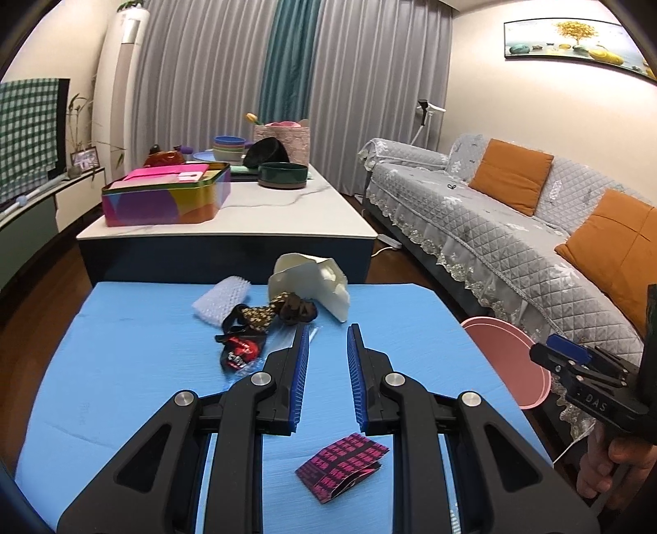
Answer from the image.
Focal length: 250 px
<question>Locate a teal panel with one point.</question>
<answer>column 288, row 62</answer>
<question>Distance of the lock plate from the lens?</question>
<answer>I don't see the lock plate anywhere in the frame.</answer>
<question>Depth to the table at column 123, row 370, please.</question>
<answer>8.9 inches</answer>
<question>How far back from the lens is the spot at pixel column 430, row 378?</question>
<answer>11.9 inches</answer>
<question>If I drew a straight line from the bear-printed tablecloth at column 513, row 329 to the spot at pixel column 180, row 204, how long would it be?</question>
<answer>I don't see a bear-printed tablecloth.</answer>
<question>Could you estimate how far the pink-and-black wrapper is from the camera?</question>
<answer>6.6 inches</answer>
